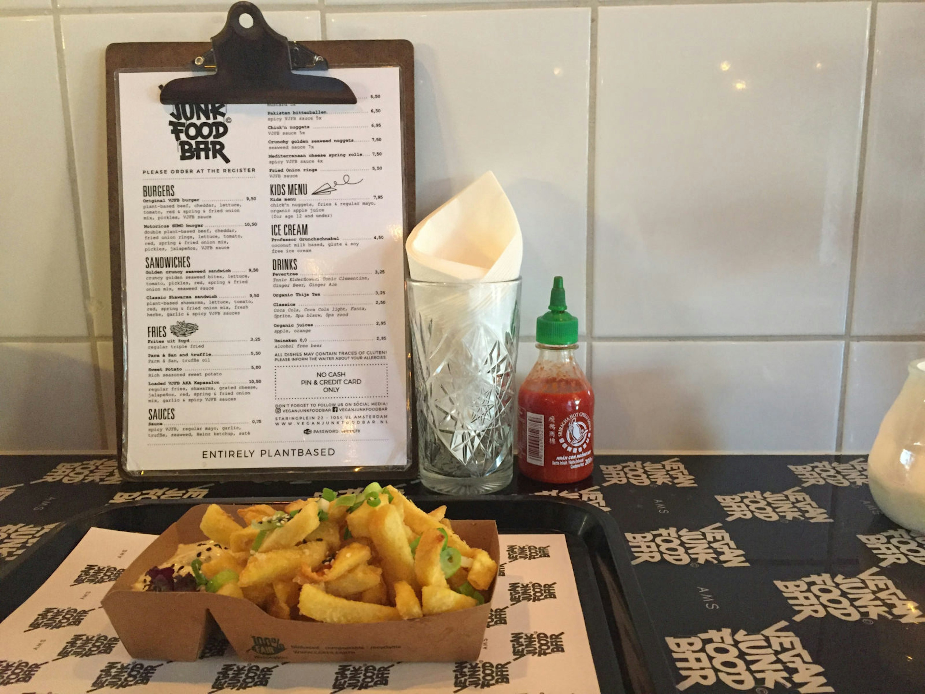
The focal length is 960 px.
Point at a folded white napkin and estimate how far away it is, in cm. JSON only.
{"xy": [468, 238], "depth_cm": 68.0}
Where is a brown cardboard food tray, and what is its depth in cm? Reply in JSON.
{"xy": [275, 635], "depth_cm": 49.5}
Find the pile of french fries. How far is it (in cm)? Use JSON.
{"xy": [343, 558], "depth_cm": 49.7}
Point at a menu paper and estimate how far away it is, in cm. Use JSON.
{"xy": [264, 278], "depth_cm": 69.4}
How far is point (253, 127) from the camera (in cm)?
68.8
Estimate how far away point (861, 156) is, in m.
0.697
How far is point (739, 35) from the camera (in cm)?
68.4
